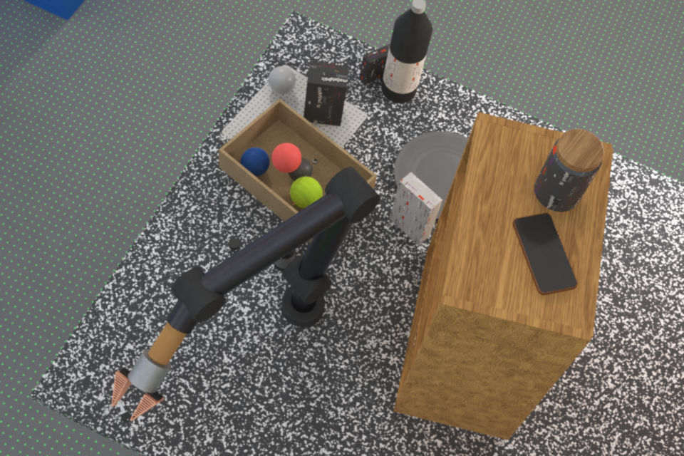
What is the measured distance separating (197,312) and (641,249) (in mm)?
1080

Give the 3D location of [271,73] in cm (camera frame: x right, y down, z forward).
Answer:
(-16.7, -36.8, 236.2)

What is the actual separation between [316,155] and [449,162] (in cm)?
31.5

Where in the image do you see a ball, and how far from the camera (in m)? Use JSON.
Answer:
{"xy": [286, 157], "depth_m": 2.186}

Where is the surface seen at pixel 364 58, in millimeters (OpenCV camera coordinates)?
(54, -406, 2379)

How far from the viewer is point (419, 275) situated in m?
2.204

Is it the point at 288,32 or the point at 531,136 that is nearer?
the point at 531,136

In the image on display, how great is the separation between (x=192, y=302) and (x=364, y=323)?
46.9cm

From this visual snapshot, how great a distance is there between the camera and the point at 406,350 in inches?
82.96

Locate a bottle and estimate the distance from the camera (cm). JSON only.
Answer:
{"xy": [407, 53], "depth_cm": 225.8}

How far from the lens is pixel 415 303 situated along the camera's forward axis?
216.9 cm

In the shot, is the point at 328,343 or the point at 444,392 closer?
the point at 444,392

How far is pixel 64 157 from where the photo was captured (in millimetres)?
3306

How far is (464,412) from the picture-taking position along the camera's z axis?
6.427ft

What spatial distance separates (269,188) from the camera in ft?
7.173

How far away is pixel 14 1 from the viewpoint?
359.9 centimetres

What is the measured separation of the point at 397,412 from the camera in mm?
2045

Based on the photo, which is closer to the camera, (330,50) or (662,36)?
(330,50)

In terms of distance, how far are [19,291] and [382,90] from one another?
137.3cm
